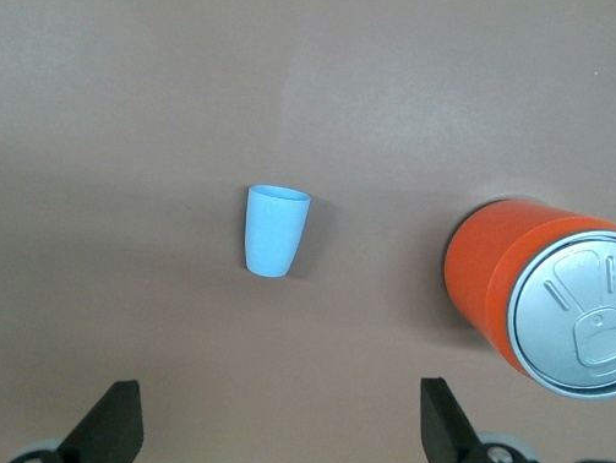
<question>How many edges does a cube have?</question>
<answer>A cube has 12 edges.</answer>
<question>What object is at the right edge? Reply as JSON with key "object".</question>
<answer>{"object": "can"}</answer>
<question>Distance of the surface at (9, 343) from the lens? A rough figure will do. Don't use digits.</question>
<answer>sixty-nine centimetres</answer>
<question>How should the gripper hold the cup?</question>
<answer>Grip it gently around its sides so it isn't squashed or tipped.</answer>
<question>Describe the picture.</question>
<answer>A small light blue cup and an orange can with a silver lid sit on a plain greyish-beige surface, with two dark gripper fingers at the bottom edge.</answer>
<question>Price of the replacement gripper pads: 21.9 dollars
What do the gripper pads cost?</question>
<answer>21.9 dollars</answer>
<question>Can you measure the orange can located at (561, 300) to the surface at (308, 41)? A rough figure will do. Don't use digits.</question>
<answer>forty-two centimetres</answer>
